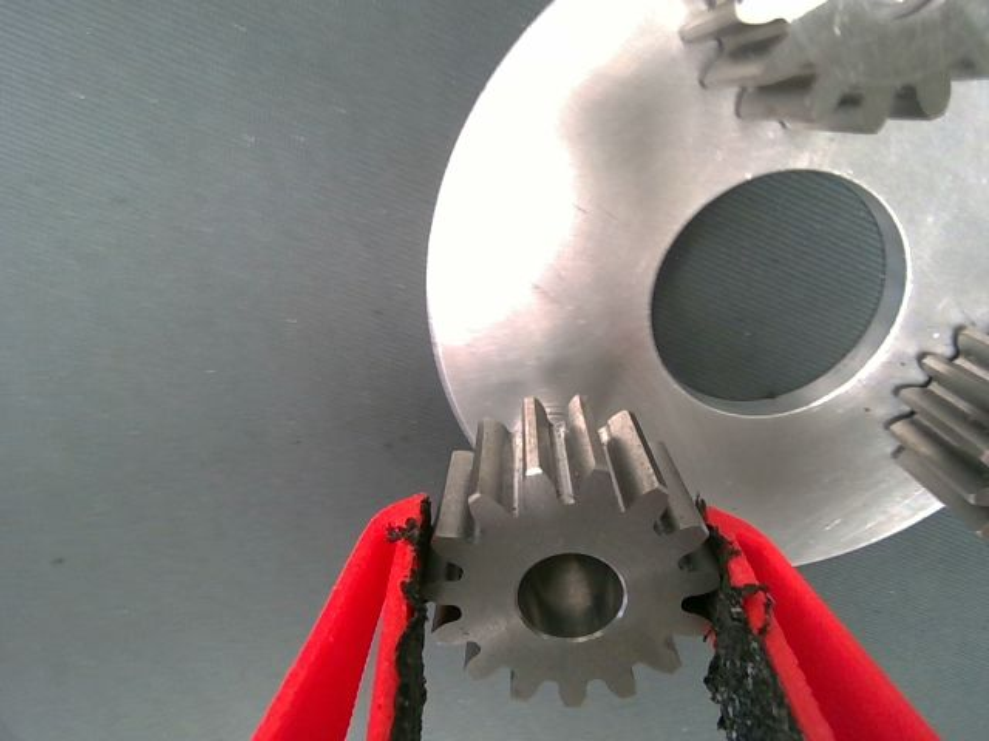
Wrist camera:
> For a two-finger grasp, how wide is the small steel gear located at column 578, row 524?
roughly 4.0 cm
